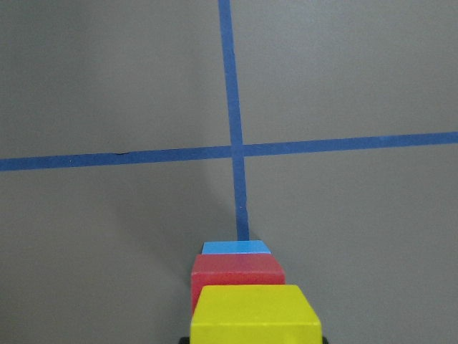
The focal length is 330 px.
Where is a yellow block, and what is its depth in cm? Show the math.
Position in the image: (232, 314)
Edge pixels: (194, 314), (315, 314)
Size in the image = 315 - 194 = 121 px
True size ≈ 5.2 cm
Distance = focal length · true size / size in the image = 330 · 5.2 / 121 = 14.2 cm
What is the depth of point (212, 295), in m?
0.162
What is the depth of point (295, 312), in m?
0.144
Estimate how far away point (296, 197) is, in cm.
27.8
